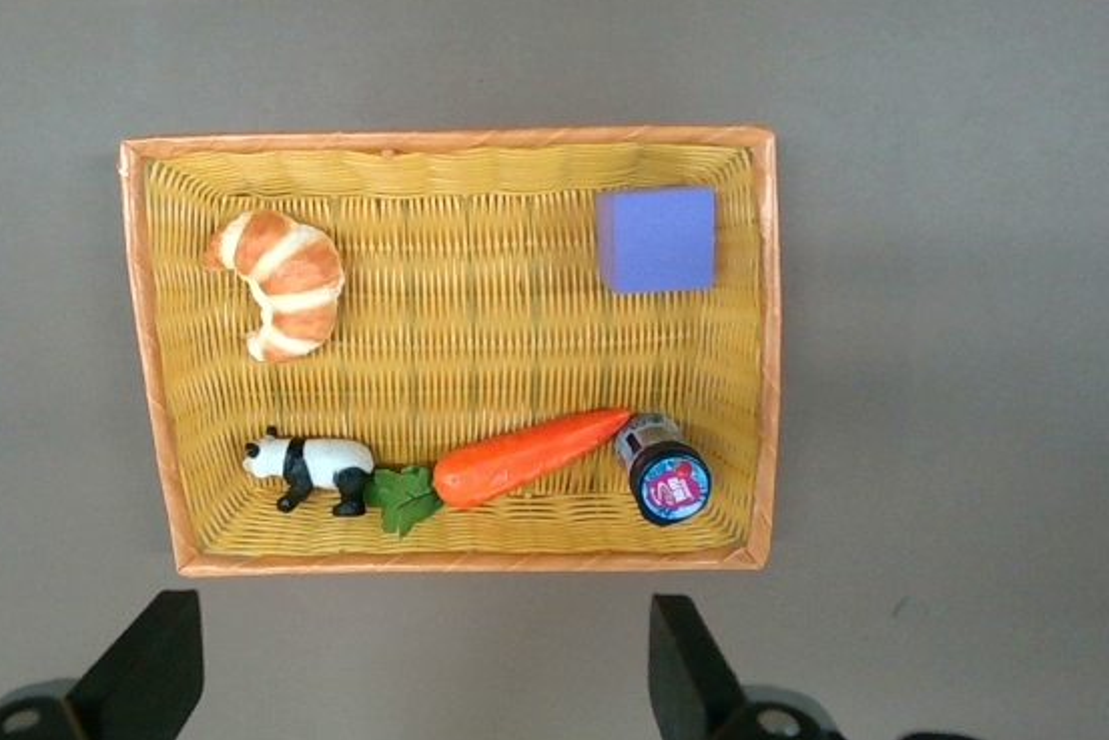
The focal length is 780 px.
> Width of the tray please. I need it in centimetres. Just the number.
27.7
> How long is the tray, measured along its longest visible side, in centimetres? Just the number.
39.6
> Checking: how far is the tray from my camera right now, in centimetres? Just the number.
54.3
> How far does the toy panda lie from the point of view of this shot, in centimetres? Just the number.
53.0
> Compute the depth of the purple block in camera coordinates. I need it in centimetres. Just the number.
46.8
